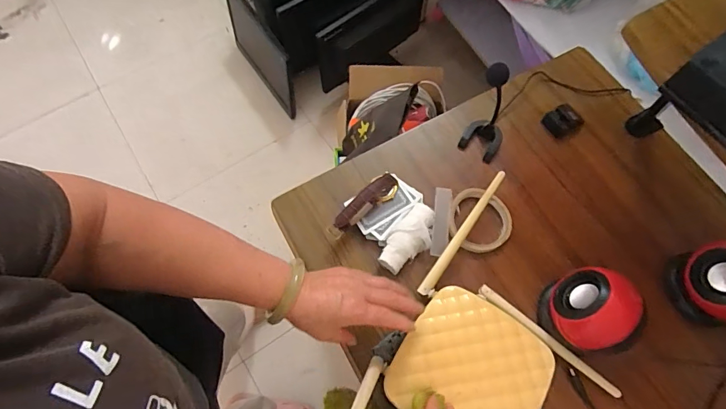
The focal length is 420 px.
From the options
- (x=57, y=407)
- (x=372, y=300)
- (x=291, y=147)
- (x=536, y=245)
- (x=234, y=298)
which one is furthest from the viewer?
(x=291, y=147)

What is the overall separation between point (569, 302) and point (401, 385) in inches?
8.81

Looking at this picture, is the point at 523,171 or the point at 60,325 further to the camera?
the point at 523,171

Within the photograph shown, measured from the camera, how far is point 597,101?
2.244 feet

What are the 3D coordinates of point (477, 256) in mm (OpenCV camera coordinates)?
(160, 73, 580)

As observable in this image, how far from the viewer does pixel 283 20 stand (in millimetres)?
1348

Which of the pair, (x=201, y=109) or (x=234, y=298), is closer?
(x=234, y=298)

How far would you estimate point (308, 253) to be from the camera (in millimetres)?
593

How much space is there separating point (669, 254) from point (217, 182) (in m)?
1.246

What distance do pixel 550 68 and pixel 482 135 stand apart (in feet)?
0.614

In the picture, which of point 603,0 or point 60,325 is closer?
point 60,325

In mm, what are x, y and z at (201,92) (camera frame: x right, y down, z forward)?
(-656, -455, 1687)

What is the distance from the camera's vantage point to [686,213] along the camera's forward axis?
626 mm

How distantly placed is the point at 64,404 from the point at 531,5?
1130 millimetres

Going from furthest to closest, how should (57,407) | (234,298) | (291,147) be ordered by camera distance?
(291,147) > (234,298) > (57,407)

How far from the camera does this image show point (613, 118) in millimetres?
678

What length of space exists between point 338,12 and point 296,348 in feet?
3.452

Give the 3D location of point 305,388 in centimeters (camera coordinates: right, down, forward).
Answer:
(-16.3, 52.1, 117.7)

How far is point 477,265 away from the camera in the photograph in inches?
22.67

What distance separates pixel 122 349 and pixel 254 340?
1021 mm

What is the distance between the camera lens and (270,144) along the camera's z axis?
150.7cm

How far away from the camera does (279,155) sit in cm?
150.7

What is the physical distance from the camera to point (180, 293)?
1.304 feet
